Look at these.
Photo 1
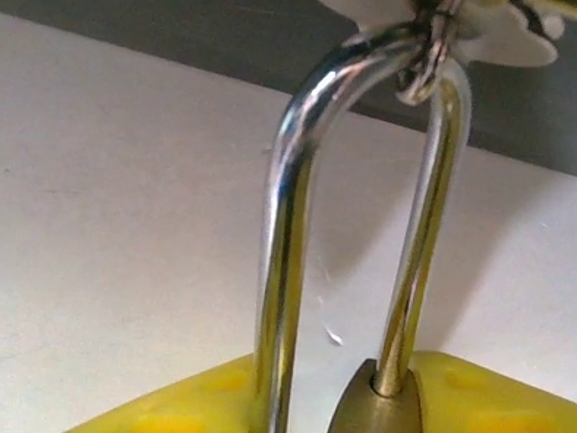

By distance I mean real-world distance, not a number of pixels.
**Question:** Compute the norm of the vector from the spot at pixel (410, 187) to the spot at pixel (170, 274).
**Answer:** 47 millimetres

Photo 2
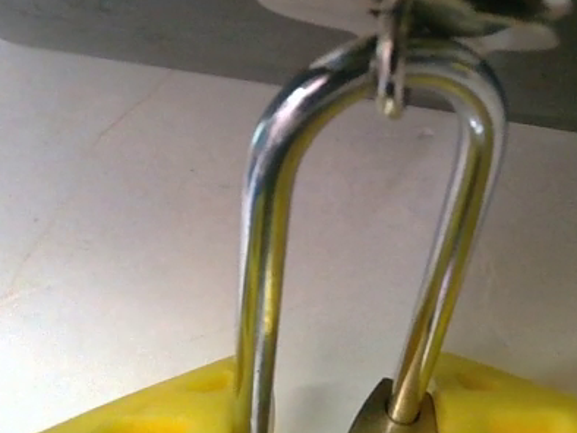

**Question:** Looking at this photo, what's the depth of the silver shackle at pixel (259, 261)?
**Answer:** 61 millimetres

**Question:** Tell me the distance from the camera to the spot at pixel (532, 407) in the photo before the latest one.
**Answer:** 71 millimetres

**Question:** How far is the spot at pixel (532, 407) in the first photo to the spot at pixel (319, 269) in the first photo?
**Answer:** 45 millimetres

